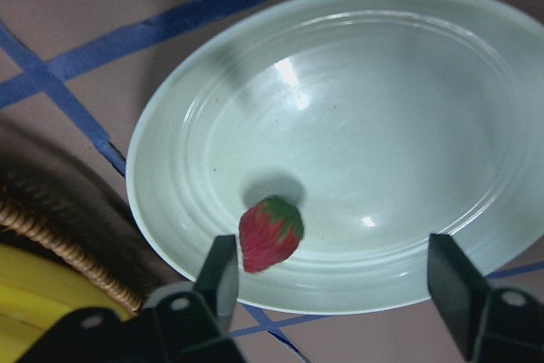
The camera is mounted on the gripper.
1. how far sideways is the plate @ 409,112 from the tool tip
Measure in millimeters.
right: 33 mm
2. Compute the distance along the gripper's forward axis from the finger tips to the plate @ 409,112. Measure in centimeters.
4 cm
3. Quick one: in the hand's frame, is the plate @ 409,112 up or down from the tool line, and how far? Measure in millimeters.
up: 46 mm
